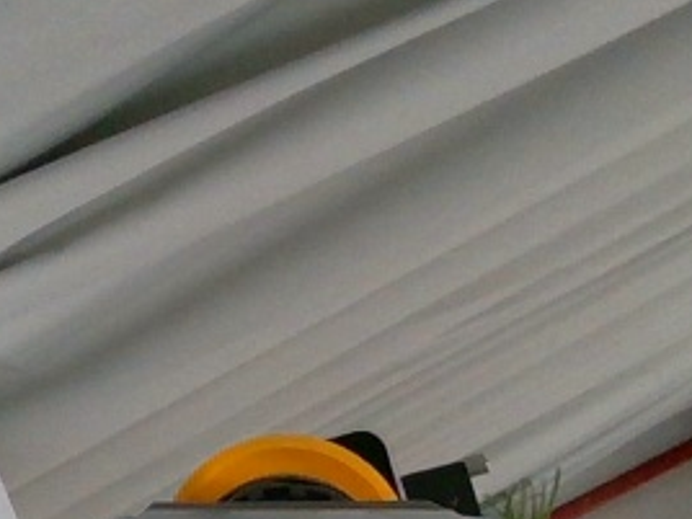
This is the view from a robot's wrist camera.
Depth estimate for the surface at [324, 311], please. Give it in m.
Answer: Roughly 1.011 meters.
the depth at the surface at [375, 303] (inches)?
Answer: Depth: 43.6 inches.
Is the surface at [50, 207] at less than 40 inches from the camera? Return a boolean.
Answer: true
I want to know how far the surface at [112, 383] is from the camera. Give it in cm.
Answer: Roughly 100.3 centimeters.
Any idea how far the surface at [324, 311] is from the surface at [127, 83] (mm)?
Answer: Looks like 377 millimeters.
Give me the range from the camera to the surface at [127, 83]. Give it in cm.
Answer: 69.8 centimeters or so.
